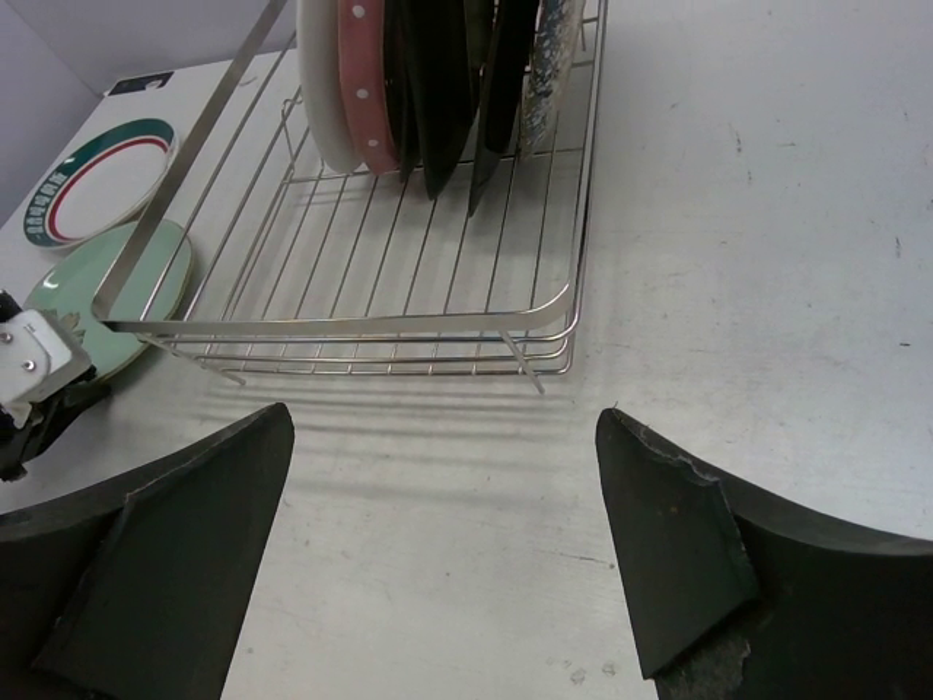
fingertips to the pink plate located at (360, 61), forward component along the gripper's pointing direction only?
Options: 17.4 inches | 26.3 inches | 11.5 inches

11.5 inches

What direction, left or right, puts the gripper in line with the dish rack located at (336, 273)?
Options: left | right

left

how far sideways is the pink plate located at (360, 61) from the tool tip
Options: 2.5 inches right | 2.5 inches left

2.5 inches left

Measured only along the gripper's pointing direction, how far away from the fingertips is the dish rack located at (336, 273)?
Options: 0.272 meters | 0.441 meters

0.272 meters

